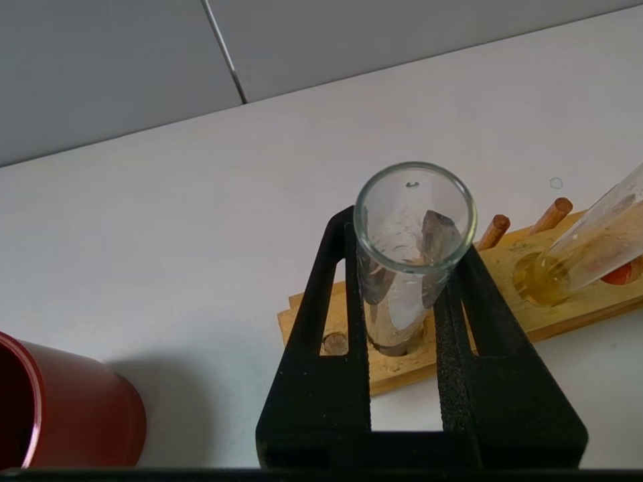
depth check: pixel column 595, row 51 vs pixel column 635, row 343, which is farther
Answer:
Pixel column 595, row 51.
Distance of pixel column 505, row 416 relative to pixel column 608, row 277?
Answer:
127 millimeters.
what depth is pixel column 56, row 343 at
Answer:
271 millimeters.
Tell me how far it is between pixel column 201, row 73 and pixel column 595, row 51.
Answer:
291 millimeters.
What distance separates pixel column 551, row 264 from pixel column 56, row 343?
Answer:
275 millimeters.
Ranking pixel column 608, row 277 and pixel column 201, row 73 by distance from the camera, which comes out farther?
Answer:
Pixel column 201, row 73.
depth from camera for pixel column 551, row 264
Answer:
151 millimeters.
